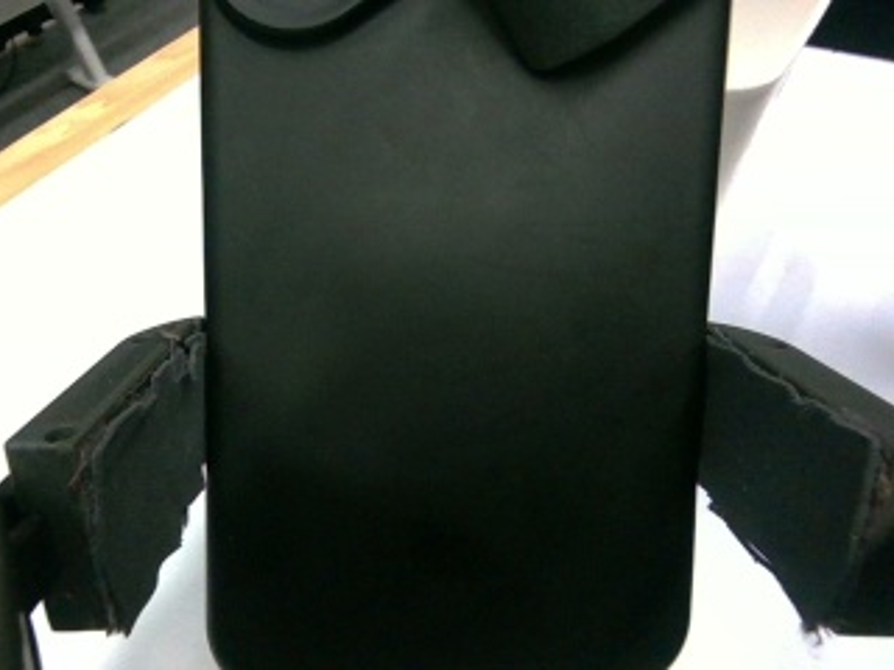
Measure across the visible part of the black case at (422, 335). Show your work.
Real size ≈ 7.3 cm
Edges: (210, 335), (702, 335)
Apparent size = 702 − 210 = 492 px
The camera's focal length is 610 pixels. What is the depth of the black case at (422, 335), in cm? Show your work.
Distance = focal length × real size / apparent size = 610 × 7.3 / 492 = 9.1 cm
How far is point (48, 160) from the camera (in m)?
0.429
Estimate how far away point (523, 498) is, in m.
0.089
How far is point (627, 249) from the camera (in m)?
0.087
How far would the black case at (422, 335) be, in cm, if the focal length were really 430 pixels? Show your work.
Distance = focal length × real size / apparent size = 430 × 7.3 / 492 = 6.4 cm
